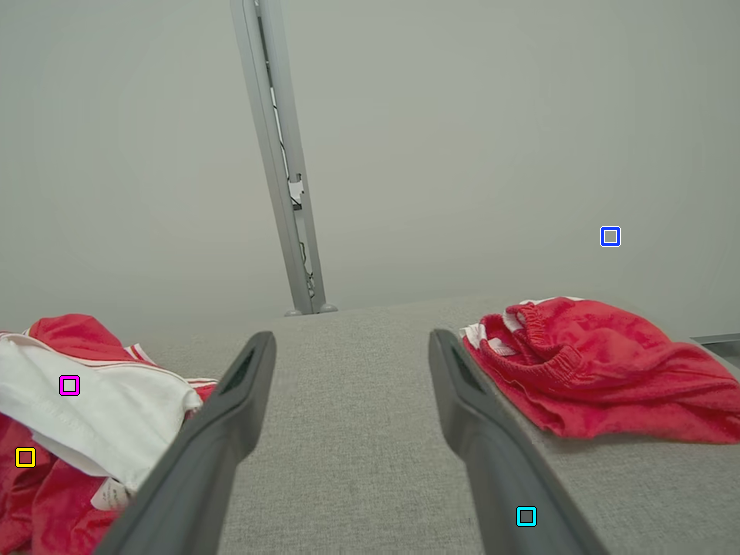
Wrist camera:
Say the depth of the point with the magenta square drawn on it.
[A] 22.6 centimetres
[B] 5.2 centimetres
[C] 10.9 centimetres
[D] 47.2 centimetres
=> [A]
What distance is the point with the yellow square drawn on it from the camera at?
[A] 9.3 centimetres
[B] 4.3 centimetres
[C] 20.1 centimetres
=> [C]
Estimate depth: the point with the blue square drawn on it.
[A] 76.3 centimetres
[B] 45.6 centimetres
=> [A]
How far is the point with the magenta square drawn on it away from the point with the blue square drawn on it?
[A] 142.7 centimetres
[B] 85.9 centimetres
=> [B]
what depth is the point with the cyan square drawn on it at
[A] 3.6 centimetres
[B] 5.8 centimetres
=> [B]
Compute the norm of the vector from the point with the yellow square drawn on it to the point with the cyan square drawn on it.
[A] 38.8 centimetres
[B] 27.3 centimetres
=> [B]
